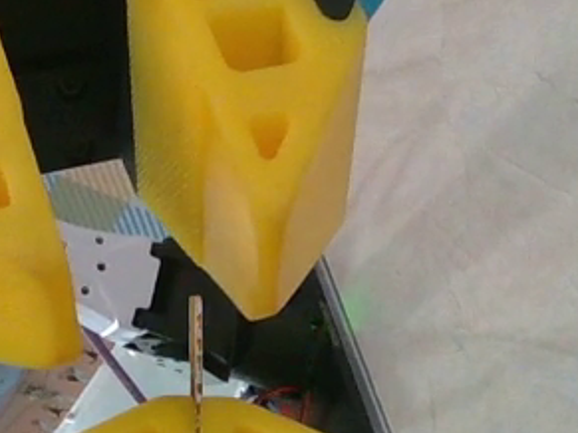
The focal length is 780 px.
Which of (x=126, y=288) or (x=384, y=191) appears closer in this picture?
(x=126, y=288)

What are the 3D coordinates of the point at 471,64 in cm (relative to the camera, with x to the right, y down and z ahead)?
(12.7, -10.8, 56.3)

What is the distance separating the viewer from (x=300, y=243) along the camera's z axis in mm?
91

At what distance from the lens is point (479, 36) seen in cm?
56.5

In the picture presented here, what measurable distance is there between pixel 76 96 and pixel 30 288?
3.15 inches

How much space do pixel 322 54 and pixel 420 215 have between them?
1.515 ft

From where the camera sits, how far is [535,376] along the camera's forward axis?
0.43m

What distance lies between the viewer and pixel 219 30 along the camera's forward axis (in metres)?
0.10

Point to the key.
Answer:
[195, 352]

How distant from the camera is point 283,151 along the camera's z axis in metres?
0.09

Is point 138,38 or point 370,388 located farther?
point 370,388

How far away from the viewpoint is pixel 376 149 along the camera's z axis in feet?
2.05

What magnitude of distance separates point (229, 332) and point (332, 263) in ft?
0.42

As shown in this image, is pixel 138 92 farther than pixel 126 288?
No

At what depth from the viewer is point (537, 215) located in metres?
0.46

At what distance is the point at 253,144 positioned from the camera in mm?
89

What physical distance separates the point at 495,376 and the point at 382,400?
0.09m

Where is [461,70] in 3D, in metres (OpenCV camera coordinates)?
(0.122, -0.105, 0.569)
